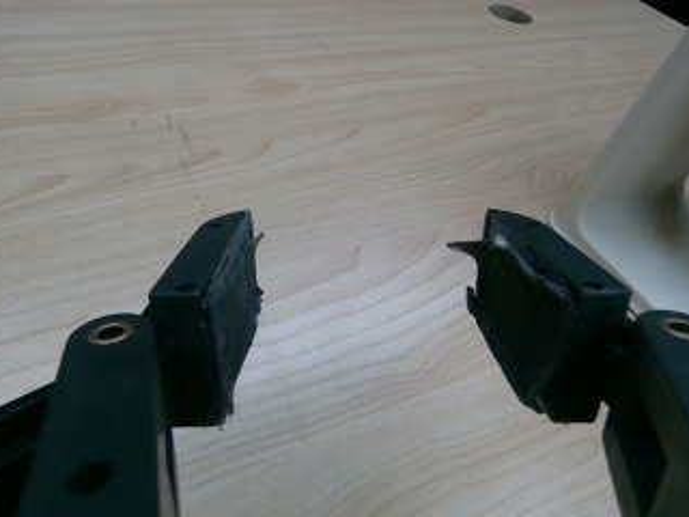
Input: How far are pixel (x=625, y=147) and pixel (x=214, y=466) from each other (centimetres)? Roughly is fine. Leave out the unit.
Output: 24
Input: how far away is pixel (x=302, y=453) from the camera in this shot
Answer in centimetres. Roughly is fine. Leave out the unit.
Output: 18
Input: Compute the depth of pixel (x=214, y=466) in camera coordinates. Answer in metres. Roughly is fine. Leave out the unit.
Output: 0.17
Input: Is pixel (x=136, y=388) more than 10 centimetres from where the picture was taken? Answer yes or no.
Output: no
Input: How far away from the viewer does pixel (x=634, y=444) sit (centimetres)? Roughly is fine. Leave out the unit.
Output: 7
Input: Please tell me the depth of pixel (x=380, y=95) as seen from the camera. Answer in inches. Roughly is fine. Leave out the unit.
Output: 14
